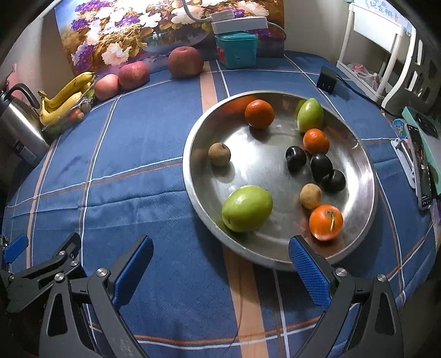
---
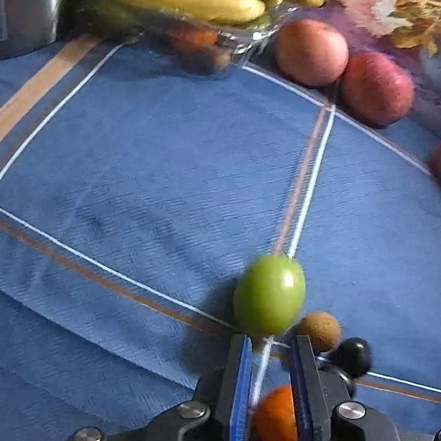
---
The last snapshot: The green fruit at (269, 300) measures 4 cm across.
